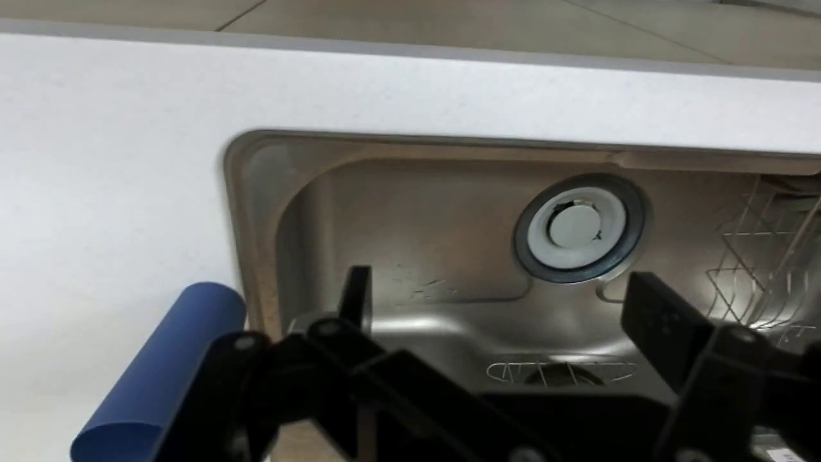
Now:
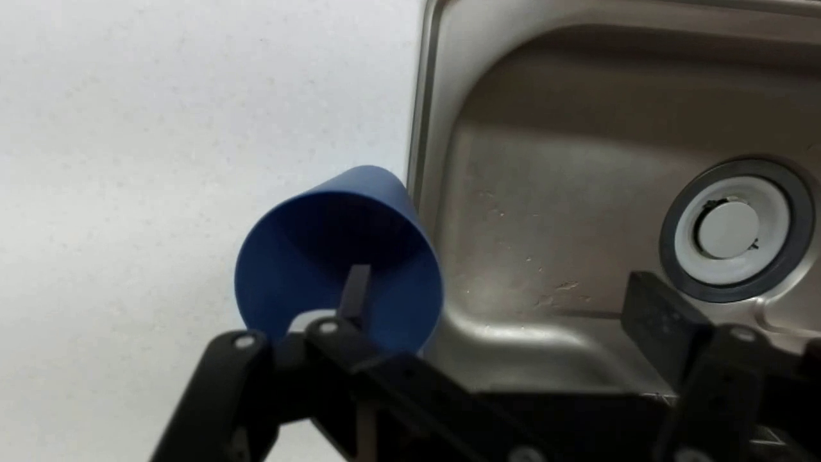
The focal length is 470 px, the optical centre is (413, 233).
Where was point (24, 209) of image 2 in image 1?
out of view
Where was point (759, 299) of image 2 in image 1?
[601, 278]
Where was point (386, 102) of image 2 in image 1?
[207, 239]
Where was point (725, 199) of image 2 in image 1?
[572, 202]
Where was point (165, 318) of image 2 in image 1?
[71, 386]
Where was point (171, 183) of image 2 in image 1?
[43, 303]
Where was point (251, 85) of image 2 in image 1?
[87, 235]
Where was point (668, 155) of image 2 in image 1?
[512, 179]
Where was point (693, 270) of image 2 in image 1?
[545, 259]
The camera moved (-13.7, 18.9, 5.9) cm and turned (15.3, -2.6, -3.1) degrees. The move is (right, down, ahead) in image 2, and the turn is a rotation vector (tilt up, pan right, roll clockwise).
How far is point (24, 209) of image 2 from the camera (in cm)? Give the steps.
Same point in image 1: out of view, so can't triangulate
Estimated depth: about 34.5 cm
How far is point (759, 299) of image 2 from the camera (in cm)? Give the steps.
Same point in image 1: (601, 278)
Lens distortion: small
With the camera's turn undone = (601, 278) rotated by (-15.3, 2.6, 3.1) degrees = (634, 426)
Disparity in y = 426 - 299 = 127 px
Pixels from centre = 426 - 233 = 193 px
Depth = (focal length * move down - pixels from centre * move ahead) / disparity = (470 * 18.9 - 193 * 5.9) / 127 = (8883 - 1138.7) / 127 = 7744.3 / 127 = 61.0 cm
